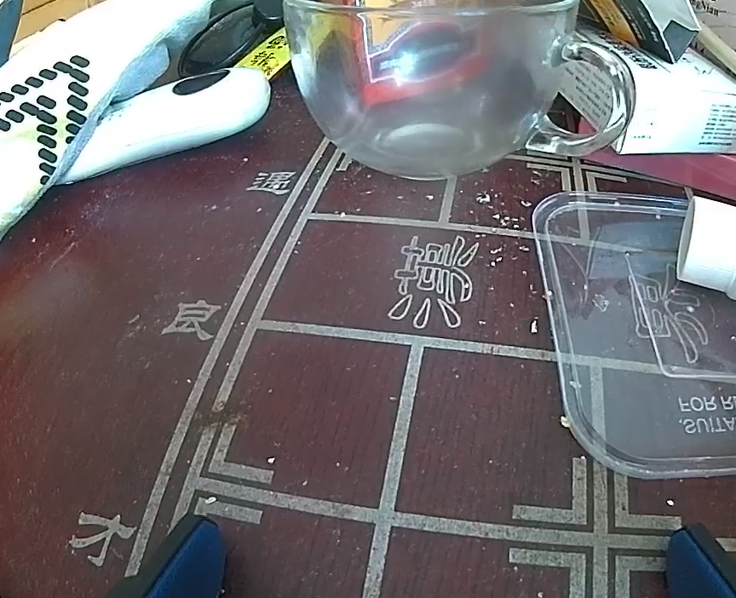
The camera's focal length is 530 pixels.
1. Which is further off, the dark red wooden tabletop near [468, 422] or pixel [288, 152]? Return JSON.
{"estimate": "pixel [288, 152]"}
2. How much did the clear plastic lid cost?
The photo can't tell.
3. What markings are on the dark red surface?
It has grey grid lines and Chinese characters on it.
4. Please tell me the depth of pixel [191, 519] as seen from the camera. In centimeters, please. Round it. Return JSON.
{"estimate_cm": 12}
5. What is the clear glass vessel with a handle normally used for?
It is normally used for holding drinks.
